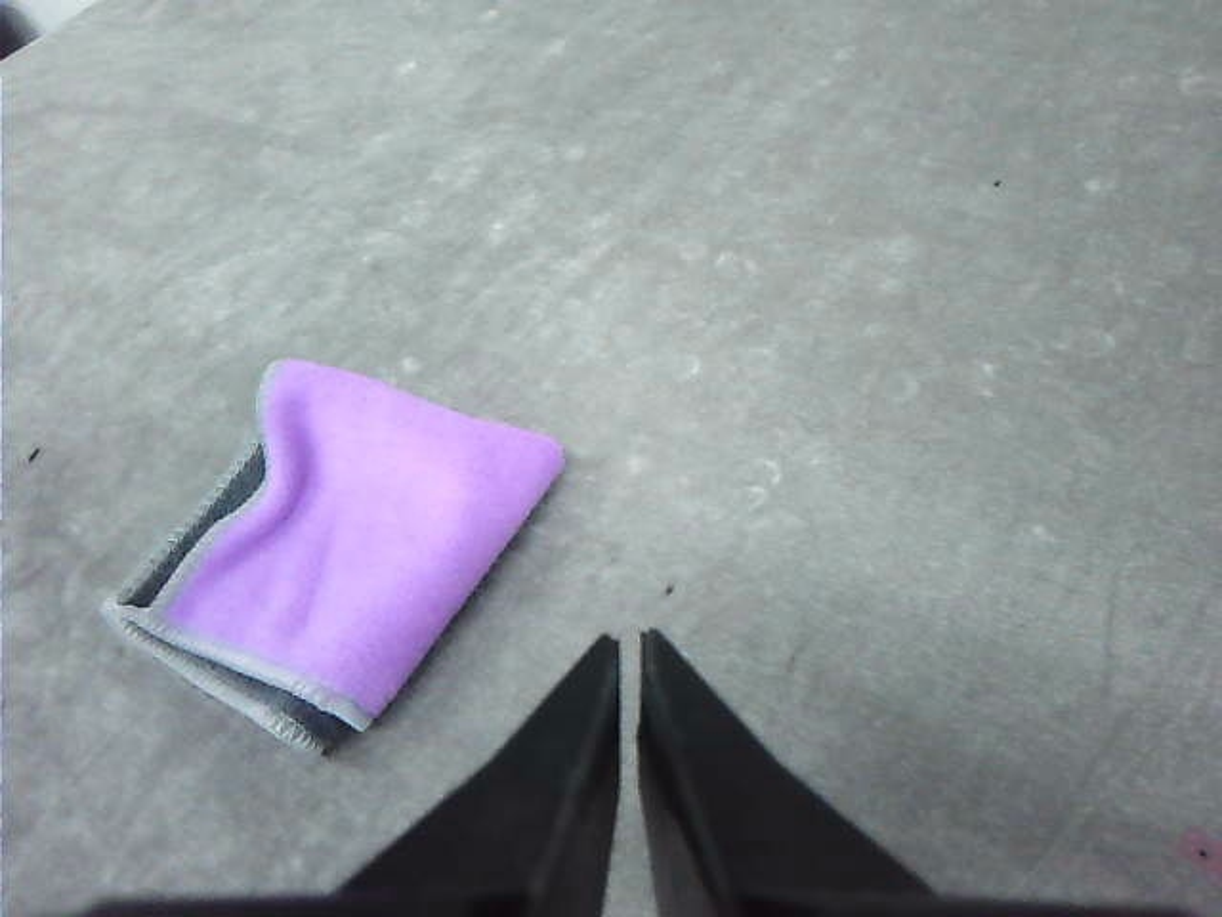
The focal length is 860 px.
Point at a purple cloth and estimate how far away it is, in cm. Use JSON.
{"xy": [319, 591], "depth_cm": 29.2}
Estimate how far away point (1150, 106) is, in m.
0.397
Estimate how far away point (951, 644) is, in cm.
26.0
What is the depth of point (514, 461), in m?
0.308
